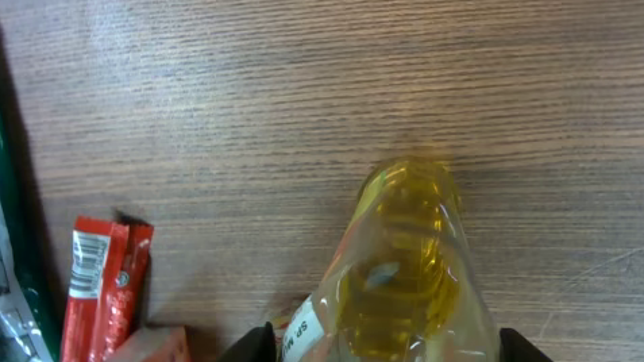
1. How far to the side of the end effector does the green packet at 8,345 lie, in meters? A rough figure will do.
0.20 to the left
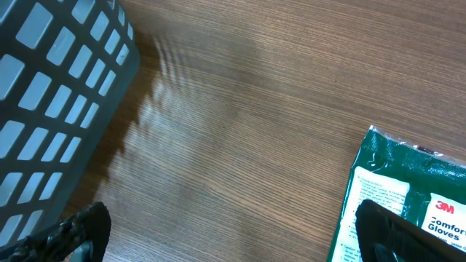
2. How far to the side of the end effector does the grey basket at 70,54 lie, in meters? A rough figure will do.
0.13 to the left
